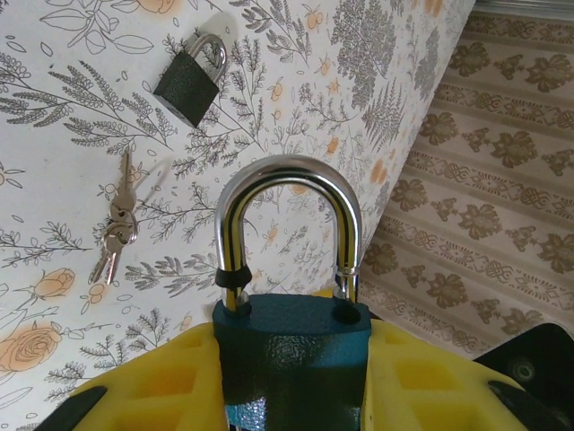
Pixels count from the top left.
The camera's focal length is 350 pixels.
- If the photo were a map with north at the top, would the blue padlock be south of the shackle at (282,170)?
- yes
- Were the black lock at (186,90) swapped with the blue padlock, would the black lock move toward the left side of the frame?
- no
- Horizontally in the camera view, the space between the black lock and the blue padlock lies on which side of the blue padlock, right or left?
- left
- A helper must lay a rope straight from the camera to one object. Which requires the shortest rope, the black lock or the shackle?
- the shackle
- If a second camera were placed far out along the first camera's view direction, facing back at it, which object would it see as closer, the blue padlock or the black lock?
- the black lock
